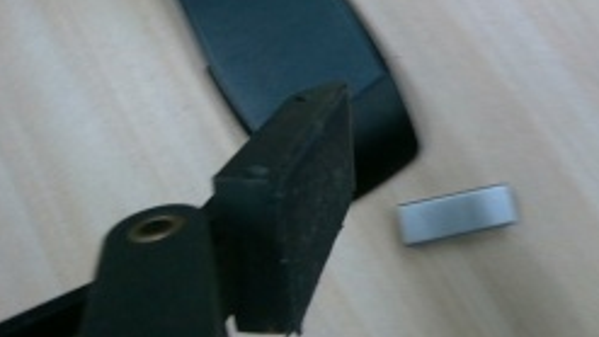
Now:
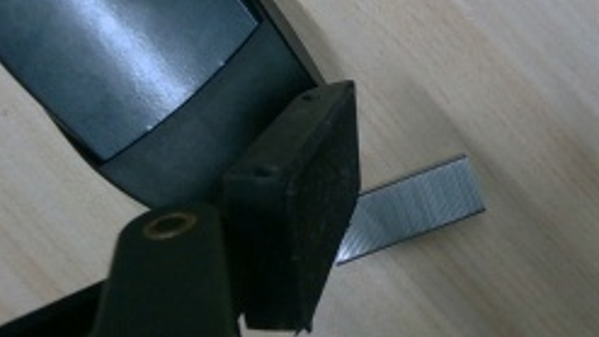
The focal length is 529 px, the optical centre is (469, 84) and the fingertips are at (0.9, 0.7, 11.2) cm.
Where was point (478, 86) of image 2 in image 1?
[516, 141]
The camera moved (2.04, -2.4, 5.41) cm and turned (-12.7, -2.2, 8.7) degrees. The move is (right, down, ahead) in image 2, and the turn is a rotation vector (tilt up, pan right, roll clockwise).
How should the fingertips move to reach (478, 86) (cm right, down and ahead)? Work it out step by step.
Match in image 1: (516, 141)
Lens distortion: small
With the camera's turn undone = (516, 141) rotated by (12.7, 2.2, -8.7) degrees = (536, 14)
Shift in y = 14 - 86 = -72 px
Pixels from centre = 14 - 84 = -70 px
Depth = (focal length * move down - pixels from centre * move ahead) / shift = (529 * (-2.4) - (-70) * 5.41) / (-72) = (-1269.6 - (-378.7)) / (-72) = -890.9 / (-72) = 12.4 cm
Right of the camera = (x - centre x) * depth / focal length = (478 - 469) * 12.4 / 529 = 0.2 cm
Down from the camera = (y - centre y) * depth / focal length = (86 - 84) * 12.4 / 529 = 0.0 cm
Offset = (right, down, depth) - fingertips = (0.2, 0.0, 12.4) - (0.9, 0.7, 11.2) = (-0.7, -0.7, 1.2) cm
Would the fingertips close on that exact spot? maybe
